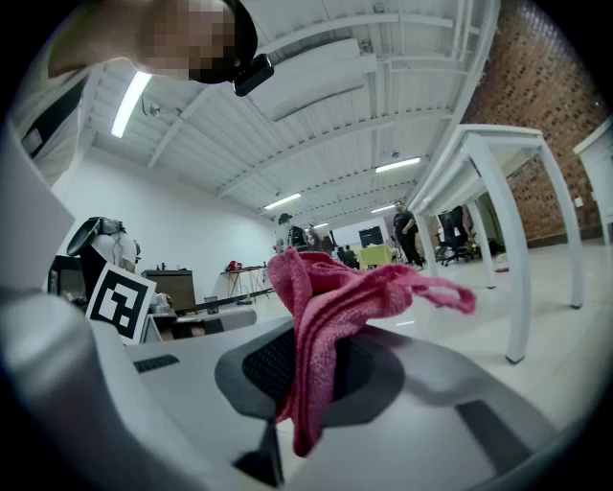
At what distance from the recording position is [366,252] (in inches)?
123.00

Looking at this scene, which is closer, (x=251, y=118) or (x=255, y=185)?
(x=251, y=118)

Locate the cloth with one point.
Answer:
(330, 306)

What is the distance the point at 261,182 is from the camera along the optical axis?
348.3cm

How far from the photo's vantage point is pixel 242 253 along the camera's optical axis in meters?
3.82

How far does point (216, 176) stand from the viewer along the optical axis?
285.6cm

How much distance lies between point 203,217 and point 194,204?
13.85 inches

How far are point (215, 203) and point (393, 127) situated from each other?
4.48 meters

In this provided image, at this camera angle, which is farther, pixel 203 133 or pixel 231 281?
pixel 231 281

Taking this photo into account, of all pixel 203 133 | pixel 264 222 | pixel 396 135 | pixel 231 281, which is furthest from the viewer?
pixel 264 222

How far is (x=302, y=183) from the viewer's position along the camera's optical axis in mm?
3890

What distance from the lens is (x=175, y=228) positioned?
225.7cm

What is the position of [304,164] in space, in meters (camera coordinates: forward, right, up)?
(3.143, -0.157, 1.920)

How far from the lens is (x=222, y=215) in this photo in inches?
135.99

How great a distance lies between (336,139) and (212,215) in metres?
3.28

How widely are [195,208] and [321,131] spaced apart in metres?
3.14

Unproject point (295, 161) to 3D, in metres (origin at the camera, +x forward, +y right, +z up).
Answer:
(3.003, -0.347, 1.915)

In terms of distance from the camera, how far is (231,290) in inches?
125.42
